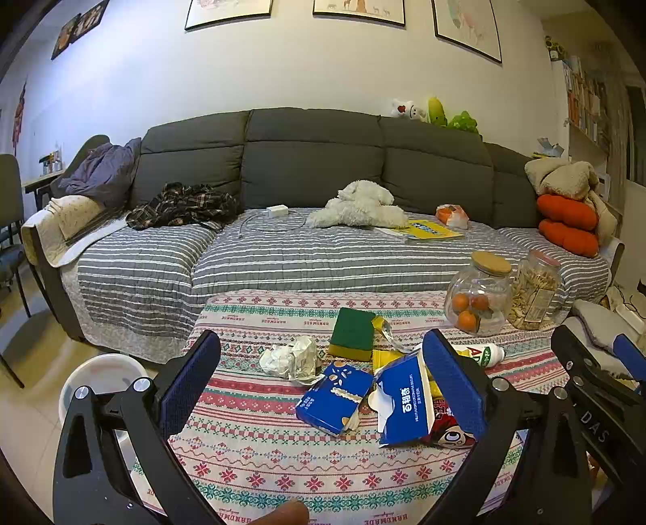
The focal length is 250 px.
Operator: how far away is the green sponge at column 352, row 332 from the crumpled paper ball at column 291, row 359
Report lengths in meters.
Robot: 0.108
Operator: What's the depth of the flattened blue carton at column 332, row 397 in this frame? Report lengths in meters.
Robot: 0.254
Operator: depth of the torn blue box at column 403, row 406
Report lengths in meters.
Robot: 0.216
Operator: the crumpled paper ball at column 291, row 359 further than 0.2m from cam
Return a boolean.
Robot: true
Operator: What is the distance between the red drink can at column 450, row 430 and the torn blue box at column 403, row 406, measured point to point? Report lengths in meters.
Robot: 0.061
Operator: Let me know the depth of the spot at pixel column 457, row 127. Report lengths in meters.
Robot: 1.018
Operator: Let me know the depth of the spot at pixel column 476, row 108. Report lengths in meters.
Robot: 1.018
